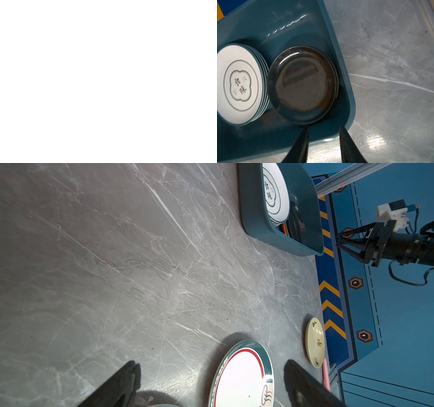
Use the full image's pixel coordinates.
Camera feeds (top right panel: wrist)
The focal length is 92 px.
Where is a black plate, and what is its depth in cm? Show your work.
Pixel: (302, 84)
Opposite edges: (281, 115), (323, 53)
Size in the image = √((323 - 281)² + (115 - 53)²) = 75 px
Physical size ≈ 15.1 cm
Distance from the camera = focal length · physical size / size in the image = 92 · 15.1 / 75 = 18.5 cm
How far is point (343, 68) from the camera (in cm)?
12.8
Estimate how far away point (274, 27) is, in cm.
21.1
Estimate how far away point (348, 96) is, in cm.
12.8
